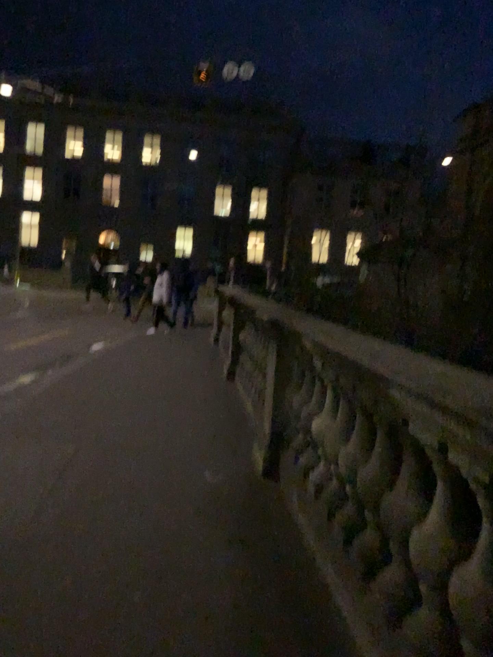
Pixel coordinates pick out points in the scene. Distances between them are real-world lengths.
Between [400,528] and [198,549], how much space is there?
4.08 feet

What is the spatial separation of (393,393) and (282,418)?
2.13 m

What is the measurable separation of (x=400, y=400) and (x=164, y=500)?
2208mm

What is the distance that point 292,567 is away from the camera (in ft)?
8.52

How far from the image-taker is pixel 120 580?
7.95 ft

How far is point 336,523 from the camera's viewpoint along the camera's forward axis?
2477 mm

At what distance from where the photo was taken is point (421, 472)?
1.75 metres

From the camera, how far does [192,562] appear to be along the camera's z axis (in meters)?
2.60

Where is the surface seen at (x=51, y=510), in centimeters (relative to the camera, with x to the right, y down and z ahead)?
(-110, 107, 312)

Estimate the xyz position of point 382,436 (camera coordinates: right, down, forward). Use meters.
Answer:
(0.52, 0.44, 2.09)

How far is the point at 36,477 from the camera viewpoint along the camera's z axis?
3.62 m

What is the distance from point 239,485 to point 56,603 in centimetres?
157

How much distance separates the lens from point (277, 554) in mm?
2713

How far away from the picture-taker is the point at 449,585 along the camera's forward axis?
1.38 meters

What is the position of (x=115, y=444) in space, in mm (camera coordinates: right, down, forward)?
(-1024, 967, 4340)

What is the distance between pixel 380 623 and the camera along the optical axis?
1.84 meters
